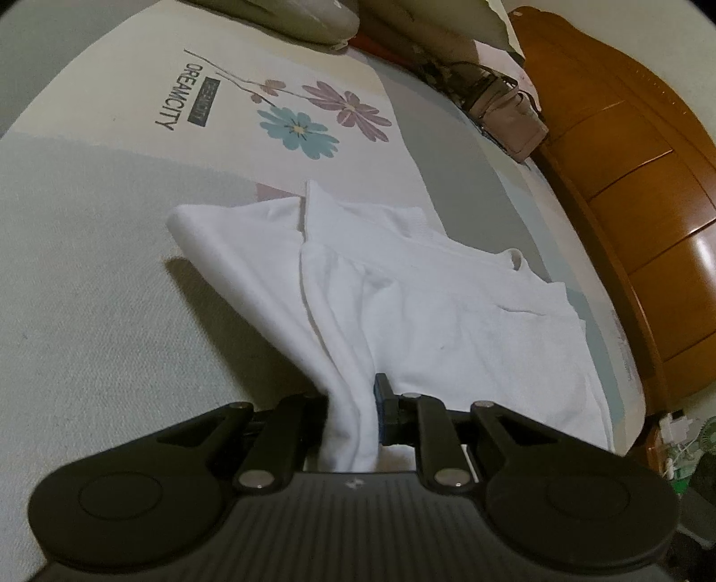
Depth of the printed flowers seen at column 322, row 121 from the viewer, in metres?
0.270 m
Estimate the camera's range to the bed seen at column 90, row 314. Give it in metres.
0.099 m
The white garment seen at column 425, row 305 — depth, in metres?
0.196 m
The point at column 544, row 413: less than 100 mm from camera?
no
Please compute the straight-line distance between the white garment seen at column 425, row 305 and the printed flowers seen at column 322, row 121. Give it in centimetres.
19.4 cm
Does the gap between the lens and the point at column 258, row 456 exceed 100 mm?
no
